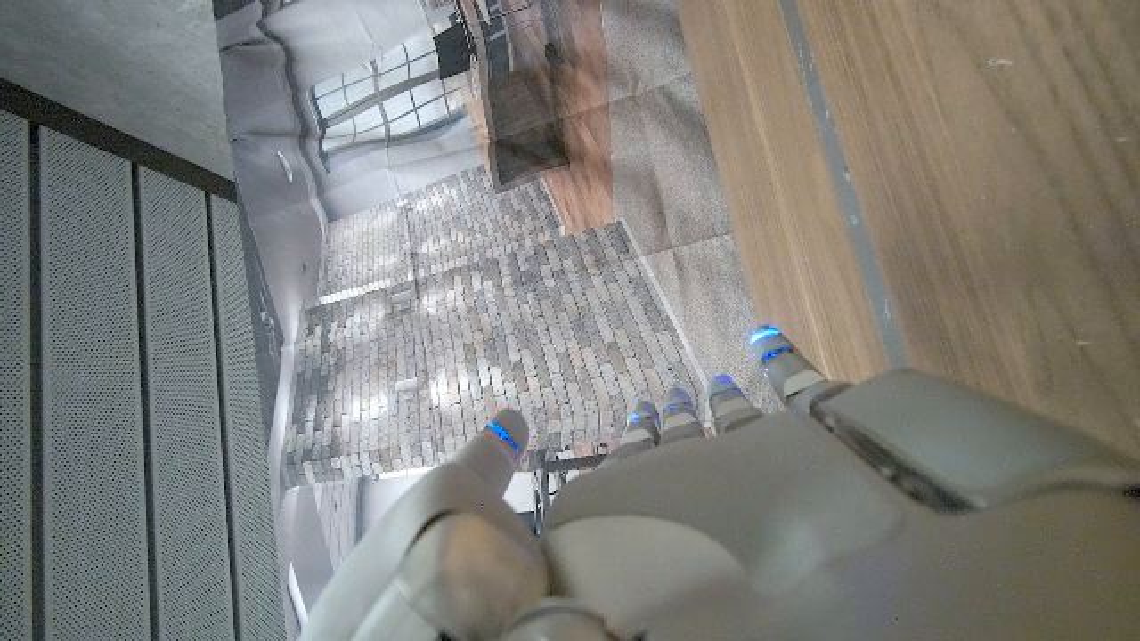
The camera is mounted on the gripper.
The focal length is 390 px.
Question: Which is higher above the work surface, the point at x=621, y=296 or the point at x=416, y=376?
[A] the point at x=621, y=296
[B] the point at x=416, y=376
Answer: [B] the point at x=416, y=376

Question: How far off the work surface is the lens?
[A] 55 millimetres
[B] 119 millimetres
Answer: [B] 119 millimetres

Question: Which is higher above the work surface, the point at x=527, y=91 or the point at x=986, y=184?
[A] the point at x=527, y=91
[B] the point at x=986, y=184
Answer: [A] the point at x=527, y=91

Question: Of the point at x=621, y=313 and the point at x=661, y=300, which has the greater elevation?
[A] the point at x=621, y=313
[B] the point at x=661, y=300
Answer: [A] the point at x=621, y=313

